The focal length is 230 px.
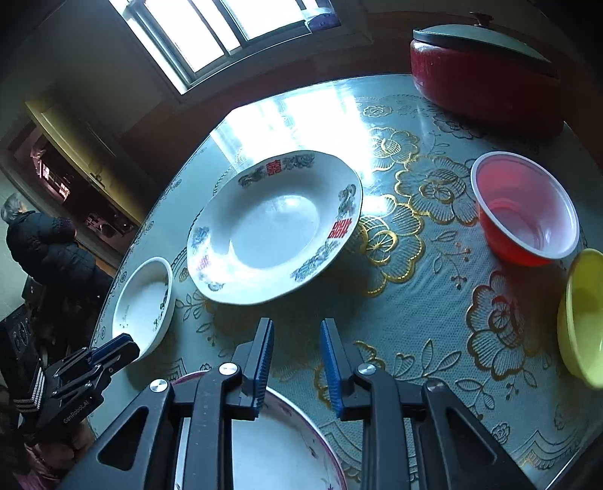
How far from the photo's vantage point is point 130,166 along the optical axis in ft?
5.86

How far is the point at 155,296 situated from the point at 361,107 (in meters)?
0.48

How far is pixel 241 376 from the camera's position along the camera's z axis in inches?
2.95

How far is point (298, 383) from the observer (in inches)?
6.78

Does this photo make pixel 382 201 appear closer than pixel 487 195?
No

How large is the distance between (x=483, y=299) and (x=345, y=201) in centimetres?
15.3

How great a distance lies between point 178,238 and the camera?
34.5 cm

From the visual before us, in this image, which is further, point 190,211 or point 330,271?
point 190,211

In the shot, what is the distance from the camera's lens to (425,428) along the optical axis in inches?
2.00

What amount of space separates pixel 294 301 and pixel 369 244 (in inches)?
3.48

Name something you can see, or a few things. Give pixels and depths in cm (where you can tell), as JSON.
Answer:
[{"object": "glossy floral-clothed table", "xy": [414, 301], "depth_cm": 17.1}, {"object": "pot", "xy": [486, 75]}, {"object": "plate", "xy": [274, 225], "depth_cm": 26.2}]

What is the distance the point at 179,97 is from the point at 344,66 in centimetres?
113.8

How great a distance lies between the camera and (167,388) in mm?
62

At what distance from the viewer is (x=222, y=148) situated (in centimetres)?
47.8

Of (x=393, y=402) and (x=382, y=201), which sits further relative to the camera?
(x=382, y=201)

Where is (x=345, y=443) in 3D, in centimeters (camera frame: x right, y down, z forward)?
(3.7, 13.8, 13.3)

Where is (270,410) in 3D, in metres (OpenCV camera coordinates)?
(-0.020, 0.116, 0.152)

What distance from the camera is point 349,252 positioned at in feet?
0.71
